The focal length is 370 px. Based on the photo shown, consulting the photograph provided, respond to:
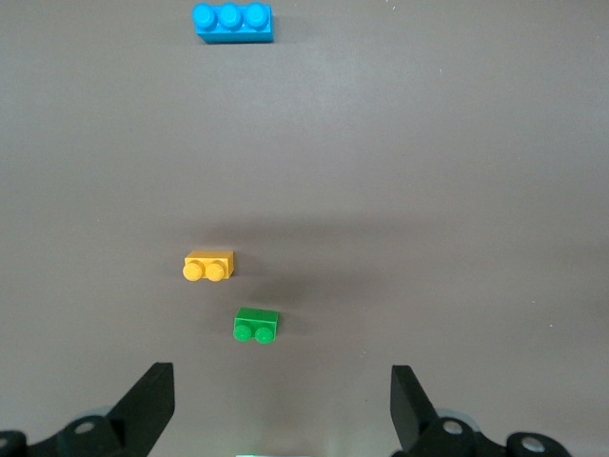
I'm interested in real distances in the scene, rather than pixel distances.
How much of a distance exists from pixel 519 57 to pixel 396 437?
0.639 metres

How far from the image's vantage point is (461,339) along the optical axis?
0.604 m

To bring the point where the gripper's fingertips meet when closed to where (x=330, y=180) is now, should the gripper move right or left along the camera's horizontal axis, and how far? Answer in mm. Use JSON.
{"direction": "right", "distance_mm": 44}

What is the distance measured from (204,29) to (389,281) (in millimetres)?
433

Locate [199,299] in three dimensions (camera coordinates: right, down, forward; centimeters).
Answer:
(-17.3, 10.7, 58.9)

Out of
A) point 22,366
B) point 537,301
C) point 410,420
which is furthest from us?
point 22,366

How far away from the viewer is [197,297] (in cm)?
58.8

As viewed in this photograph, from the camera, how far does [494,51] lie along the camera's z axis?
18.91 inches

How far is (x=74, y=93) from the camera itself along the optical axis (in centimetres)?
50.2

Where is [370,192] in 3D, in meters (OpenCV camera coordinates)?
(0.092, -0.058, 0.536)

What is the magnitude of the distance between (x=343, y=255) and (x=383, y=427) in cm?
33.7

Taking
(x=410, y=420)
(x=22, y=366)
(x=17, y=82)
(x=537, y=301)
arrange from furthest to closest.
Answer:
(x=22, y=366), (x=537, y=301), (x=17, y=82), (x=410, y=420)

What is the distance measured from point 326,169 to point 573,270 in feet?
1.359

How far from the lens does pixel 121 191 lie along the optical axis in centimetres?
54.0

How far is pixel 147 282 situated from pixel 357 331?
1.136ft

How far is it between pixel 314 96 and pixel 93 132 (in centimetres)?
31.5

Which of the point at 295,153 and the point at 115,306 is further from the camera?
the point at 115,306

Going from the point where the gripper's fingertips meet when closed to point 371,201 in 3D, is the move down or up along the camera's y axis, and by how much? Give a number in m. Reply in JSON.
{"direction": "up", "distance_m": 0.108}

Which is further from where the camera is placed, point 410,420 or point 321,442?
point 321,442

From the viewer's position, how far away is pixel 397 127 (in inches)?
20.05

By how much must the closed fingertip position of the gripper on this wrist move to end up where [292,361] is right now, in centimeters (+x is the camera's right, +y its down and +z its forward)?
(-1.5, 15.4, 45.6)

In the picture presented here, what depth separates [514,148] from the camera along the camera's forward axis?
1.689ft

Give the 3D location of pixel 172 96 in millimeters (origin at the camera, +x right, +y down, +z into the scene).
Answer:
(-184, -186, 502)

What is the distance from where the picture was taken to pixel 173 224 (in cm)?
55.4

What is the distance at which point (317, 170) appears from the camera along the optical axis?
528 millimetres

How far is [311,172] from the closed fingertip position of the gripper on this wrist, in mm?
394

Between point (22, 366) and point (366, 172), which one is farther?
point (22, 366)
